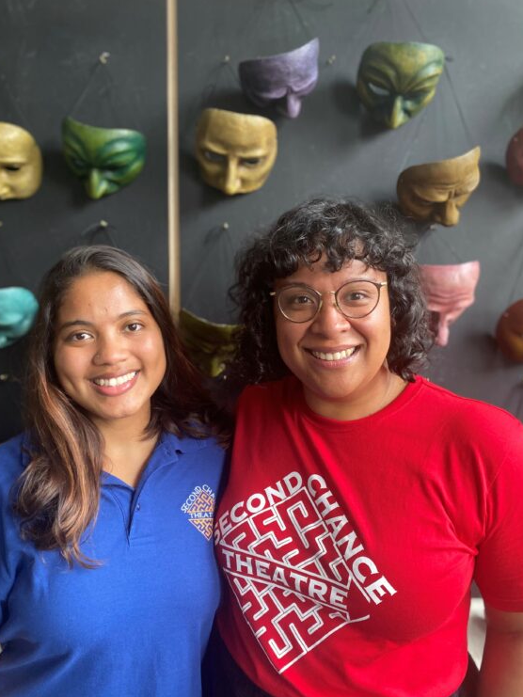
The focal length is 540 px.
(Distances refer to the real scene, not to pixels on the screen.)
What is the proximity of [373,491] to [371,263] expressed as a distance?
293 mm

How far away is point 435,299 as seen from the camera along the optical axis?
123 cm

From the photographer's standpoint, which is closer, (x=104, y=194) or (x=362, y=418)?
(x=362, y=418)

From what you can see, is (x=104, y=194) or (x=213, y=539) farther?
(x=104, y=194)

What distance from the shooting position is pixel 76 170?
1.19m

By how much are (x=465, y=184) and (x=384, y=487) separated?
2.57 ft

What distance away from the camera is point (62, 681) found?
0.69 metres

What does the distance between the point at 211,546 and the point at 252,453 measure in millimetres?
143

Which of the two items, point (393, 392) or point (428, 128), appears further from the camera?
point (428, 128)

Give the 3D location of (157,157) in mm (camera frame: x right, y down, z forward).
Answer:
(-243, -446, 1252)

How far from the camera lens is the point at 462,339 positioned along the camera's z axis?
4.38 feet

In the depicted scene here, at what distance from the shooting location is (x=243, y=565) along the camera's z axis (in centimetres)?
74

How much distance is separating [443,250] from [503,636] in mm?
856

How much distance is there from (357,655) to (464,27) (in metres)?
1.32

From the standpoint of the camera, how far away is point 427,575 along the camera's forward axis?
2.18 feet

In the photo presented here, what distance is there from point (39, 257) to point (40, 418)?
0.65 meters

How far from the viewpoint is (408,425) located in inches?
27.8

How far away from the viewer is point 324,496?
71 centimetres

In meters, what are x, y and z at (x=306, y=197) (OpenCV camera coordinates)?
(0.11, -0.36, 1.27)

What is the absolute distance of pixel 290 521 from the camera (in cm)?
73

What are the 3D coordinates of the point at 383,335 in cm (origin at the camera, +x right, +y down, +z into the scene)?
(16, -2, 70)
